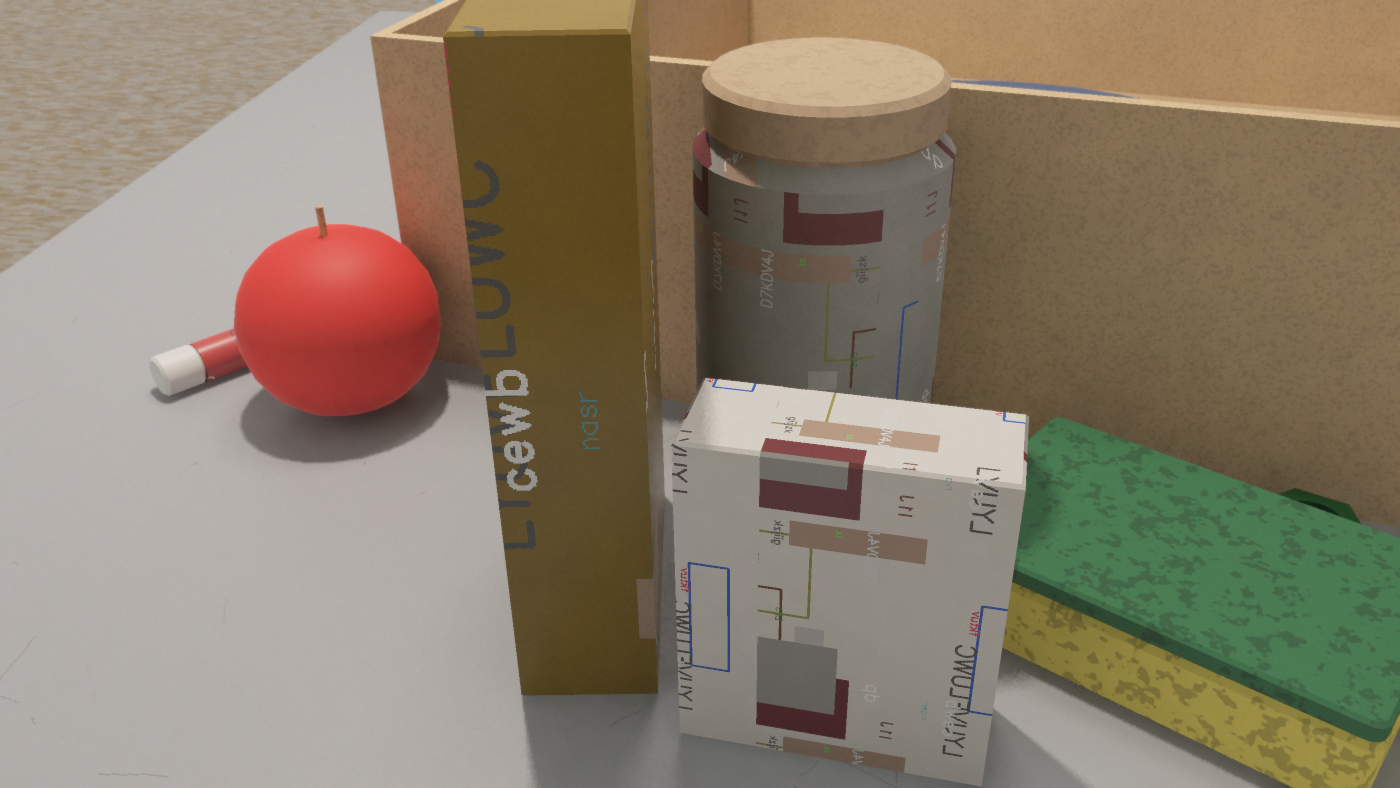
[request] I'd like to know the distance between the box at (567, 326) and the jar at (822, 217). (Unit: millimetres)
[reply] Around 75mm.
[request] Is the box at (567, 326) farther from the camera than pixel (1089, 284), or is it the other way around?
[reply] Pixel (1089, 284).
[request] How far into the scene is pixel (1268, 406), counting from the camera (millimetres)?
[reply] Around 367mm.
[request] How far is pixel (461, 555) located from pixel (971, 493) (millimetres)?
[reply] Around 173mm.
